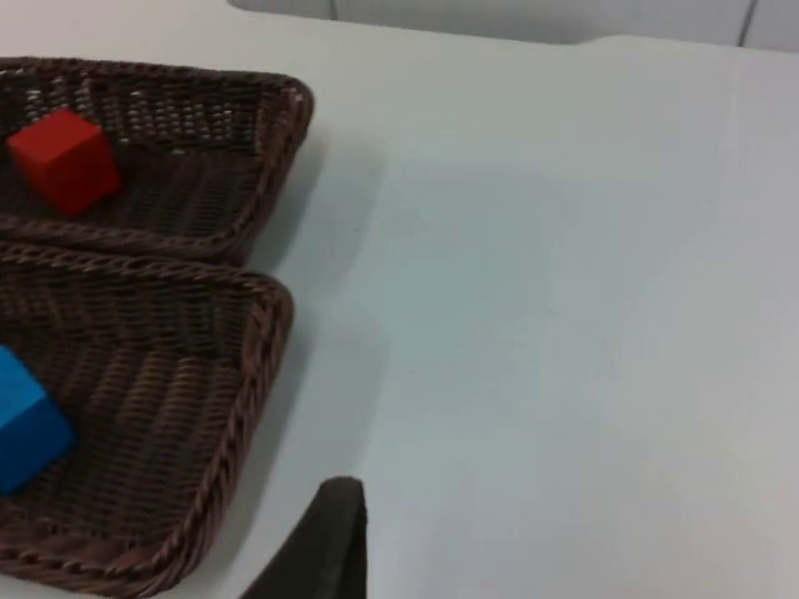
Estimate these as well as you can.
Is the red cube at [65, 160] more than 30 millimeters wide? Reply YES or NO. YES
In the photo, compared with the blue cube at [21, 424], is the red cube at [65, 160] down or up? Up
